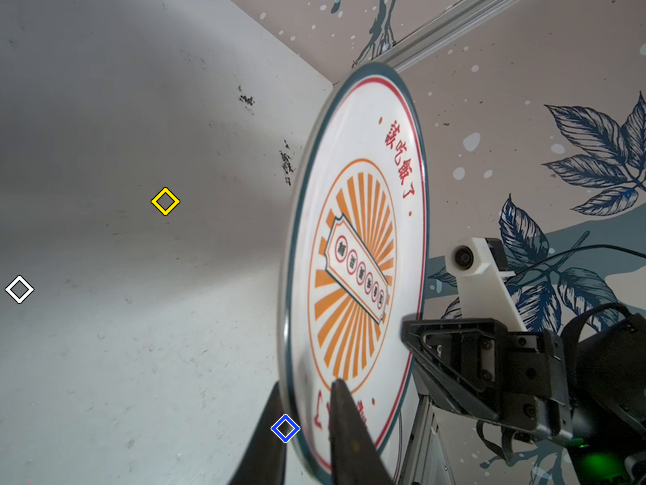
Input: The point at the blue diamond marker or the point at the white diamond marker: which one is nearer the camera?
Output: the point at the blue diamond marker
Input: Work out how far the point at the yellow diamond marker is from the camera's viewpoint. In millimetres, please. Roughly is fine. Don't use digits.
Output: two hundred eleven millimetres
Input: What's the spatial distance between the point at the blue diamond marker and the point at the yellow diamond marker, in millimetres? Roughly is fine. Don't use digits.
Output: one hundred ninety-six millimetres
